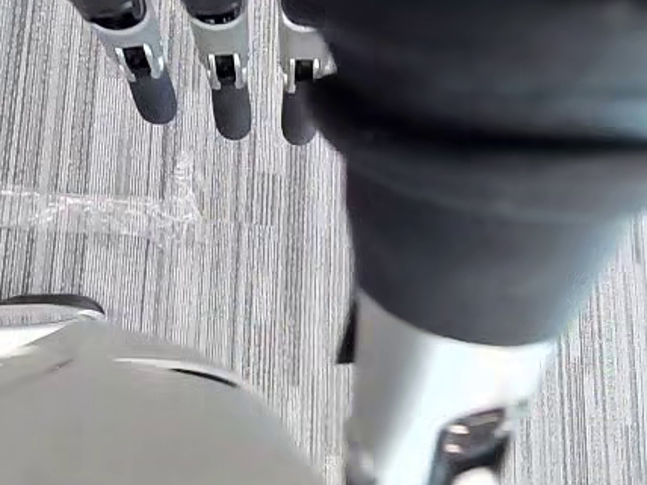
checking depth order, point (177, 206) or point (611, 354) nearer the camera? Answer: point (177, 206)
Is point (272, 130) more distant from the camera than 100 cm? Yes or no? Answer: no
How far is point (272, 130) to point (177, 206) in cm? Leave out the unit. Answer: 17.8
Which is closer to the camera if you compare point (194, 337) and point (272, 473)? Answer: point (272, 473)
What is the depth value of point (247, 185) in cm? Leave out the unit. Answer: 62.8
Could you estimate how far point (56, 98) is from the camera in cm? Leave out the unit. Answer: 52.3
